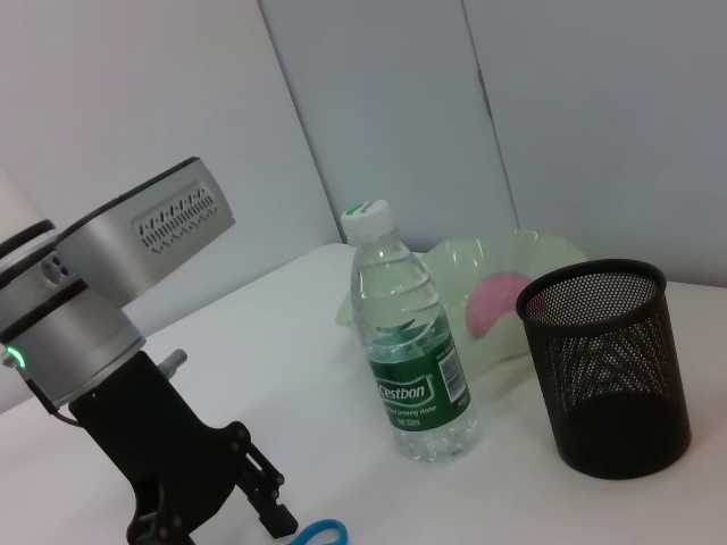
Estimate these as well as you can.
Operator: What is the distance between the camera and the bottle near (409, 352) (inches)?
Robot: About 17.2 inches.
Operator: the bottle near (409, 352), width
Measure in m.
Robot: About 0.058 metres.
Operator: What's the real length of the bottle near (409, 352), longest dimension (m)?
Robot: About 0.180 metres.
